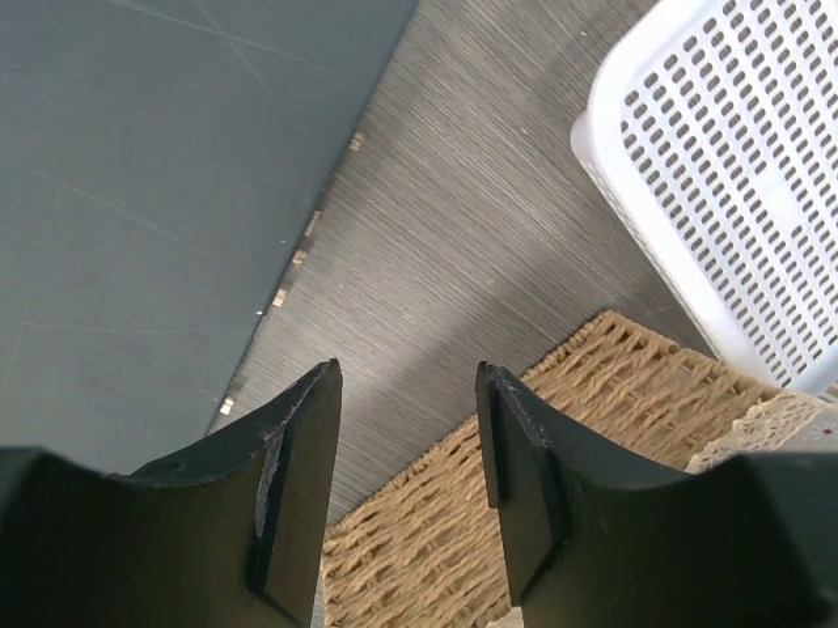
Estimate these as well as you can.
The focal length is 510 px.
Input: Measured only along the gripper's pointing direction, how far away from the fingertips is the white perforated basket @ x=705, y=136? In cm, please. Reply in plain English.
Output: Estimated 21.0 cm.
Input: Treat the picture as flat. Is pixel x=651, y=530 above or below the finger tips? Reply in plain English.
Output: In the picture, pixel x=651, y=530 is below the finger tips.
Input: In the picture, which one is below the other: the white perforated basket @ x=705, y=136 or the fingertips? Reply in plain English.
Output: In the picture, the fingertips are below the white perforated basket @ x=705, y=136.
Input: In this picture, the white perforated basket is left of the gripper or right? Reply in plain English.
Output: Right, no doubt.
